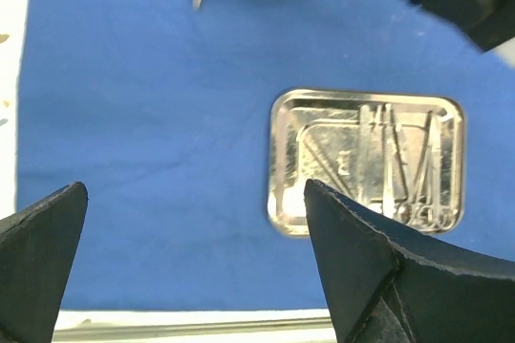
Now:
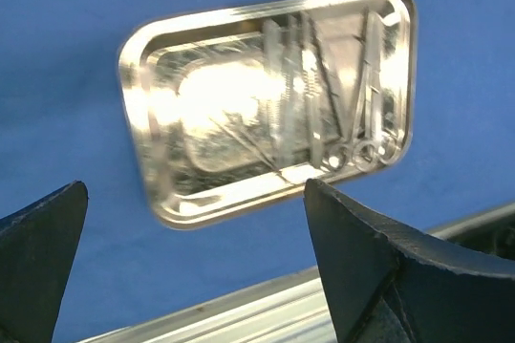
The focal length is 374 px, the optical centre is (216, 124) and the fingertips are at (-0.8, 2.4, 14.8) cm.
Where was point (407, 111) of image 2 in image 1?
[460, 191]
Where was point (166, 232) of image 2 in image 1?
[272, 237]
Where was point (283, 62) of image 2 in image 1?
[370, 133]
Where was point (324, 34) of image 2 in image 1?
[399, 121]
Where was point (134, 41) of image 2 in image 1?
[282, 99]
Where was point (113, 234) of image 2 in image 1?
[238, 227]
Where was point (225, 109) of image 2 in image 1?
[328, 156]
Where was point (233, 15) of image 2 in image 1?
[342, 96]
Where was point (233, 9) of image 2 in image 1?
[343, 92]
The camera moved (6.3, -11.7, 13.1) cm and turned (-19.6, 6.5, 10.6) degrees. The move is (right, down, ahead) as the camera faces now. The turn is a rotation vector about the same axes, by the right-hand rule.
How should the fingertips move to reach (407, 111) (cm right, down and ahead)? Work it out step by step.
Same point in image 1: (460, 191)
Lens distortion: small
Corrected for the turn = (460, 191) rotated by (19.6, -6.5, -10.6) degrees = (403, 22)
Shift in y = 22 - 111 = -89 px
Pixels from centre = 22 - 124 = -102 px
Depth = (focal length · move down - pixels from centre · move ahead) / shift = (374 · (-11.7) - (-102) · 13.1) / (-89) = (-4375.8 - (-1336.2)) / (-89) = -3039.6 / (-89) = 34.2 cm
Right of the camera ≈ 17.7 cm
Down from the camera ≈ -1.2 cm
From the fingertips = (right, down, depth) - fingertips = (17.7, -1.2, 34.2) - (-0.8, 2.4, 14.8) = (18.5, -3.6, 19.4) cm
Is that point where the fingertips would close? no
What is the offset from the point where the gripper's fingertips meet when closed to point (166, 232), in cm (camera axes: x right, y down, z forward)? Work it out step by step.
Same point in image 1: (272, 237)
Lens distortion: small
Corrected for the turn = (272, 237) rotated by (19.6, -6.5, -10.6) degrees = (235, 98)
Shift in y = 98 - 232 = -134 px
Pixels from centre = 98 - 124 = -26 px
Depth = (focal length · move down - pixels from centre · move ahead) / shift = (374 · (-11.7) - (-26) · 13.1) / (-134) = (-4375.8 - (-340.6)) / (-134) = -4035.2 / (-134) = 30.1 cm
Right of the camera = (x - centre x) · depth / focal length = (166 - 216) · 30.1 / 374 = -4.0 cm
Down from the camera = (y - centre y) · depth / focal length = (232 - 124) · 30.1 / 374 = 8.7 cm
From the fingertips = (right, down, depth) - fingertips = (-4.0, 8.7, 30.1) - (-0.8, 2.4, 14.8) = (-3.2, 6.3, 15.3) cm
Is that point where the fingertips would close? no
